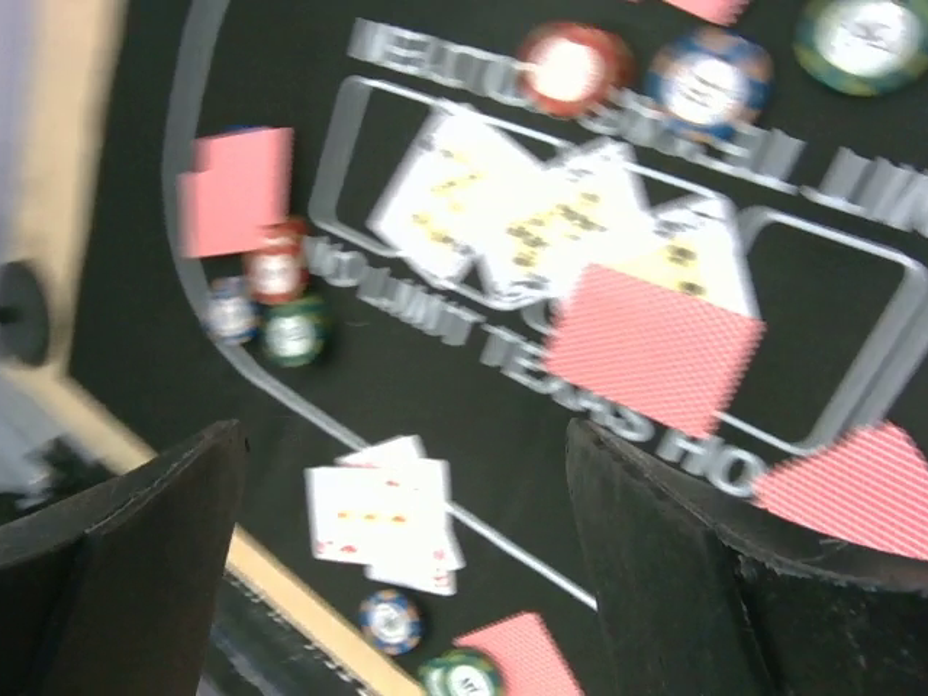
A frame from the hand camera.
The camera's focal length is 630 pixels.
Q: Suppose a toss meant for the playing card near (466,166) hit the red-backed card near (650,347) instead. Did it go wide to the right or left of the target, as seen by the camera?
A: Right.
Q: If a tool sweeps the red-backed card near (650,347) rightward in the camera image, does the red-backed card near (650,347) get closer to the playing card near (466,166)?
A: No.
